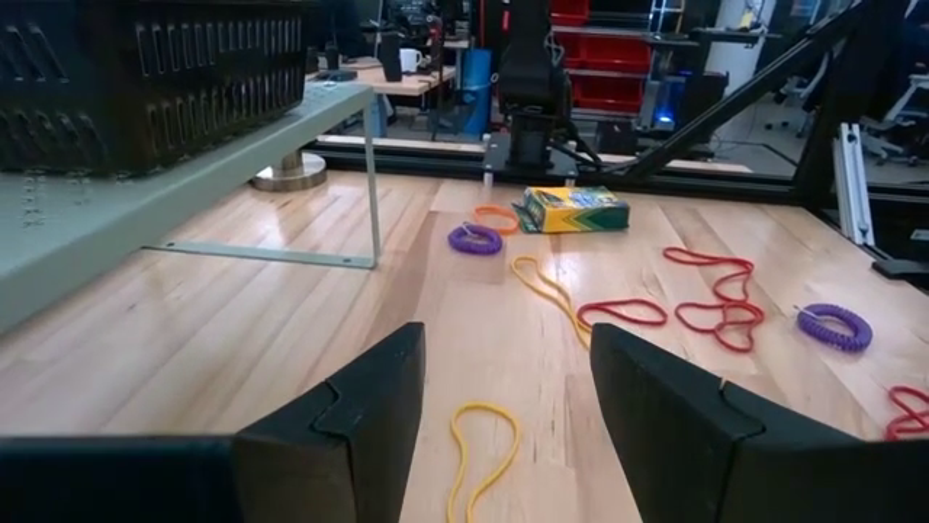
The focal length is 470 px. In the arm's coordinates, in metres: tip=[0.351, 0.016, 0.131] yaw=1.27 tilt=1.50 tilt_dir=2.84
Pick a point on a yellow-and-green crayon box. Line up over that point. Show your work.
Yellow-and-green crayon box: pixel (569, 209)
Spot straight below the gripper: below the image
Offset right in the image ≈ 0.094 m
Offset up in the image ≈ 0.382 m
Image right, in the arm's axes = (cos(yaw), sin(yaw)) = (cos(1.27), sin(1.27)) = (0.296, 0.955)
Image up, in the arm's axes = (-sin(yaw), cos(yaw)) = (-0.955, 0.296)
Move = offset right × image right + offset up × image up = 0.094 × (0.296, 0.955) + 0.382 × (-0.955, 0.296) = (-0.337, 0.203) m
Goal = tip + move = (0.351, 0.016) + (-0.337, 0.203) = (0.014, 0.219) m
Length of the move = √((-0.337)² + 0.203²) = 0.393 m
Already lined up (within 0.02 m)? 0.393 ≥ 0.02, so no
